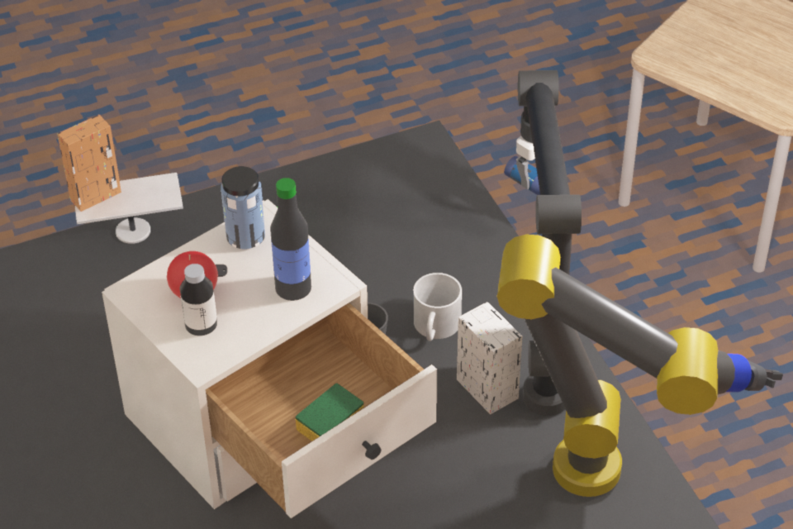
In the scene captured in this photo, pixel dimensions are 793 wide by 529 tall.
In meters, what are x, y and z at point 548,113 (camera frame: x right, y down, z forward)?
(0.262, -0.260, 3.015)

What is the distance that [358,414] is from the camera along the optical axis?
8.855 feet

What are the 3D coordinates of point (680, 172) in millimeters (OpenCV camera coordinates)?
(720, -234, 4425)

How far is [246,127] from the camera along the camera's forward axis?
14.964 feet

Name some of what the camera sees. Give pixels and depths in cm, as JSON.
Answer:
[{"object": "jar", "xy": [243, 207], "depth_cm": 285.5}, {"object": "bottle", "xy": [290, 245], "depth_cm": 275.7}]

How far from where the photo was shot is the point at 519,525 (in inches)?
114.71

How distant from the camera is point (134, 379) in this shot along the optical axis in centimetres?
295.2

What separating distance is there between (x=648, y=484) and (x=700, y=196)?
5.027 ft

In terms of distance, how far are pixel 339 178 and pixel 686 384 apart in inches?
45.32

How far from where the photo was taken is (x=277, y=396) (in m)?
2.897

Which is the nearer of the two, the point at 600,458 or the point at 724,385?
the point at 724,385

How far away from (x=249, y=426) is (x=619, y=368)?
134.3cm

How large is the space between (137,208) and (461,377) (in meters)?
0.711

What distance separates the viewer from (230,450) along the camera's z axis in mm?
2807

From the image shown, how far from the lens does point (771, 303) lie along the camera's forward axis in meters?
4.105

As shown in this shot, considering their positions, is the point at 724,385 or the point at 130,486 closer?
the point at 724,385

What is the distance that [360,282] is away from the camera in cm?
287.4

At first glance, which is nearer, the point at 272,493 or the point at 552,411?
the point at 272,493
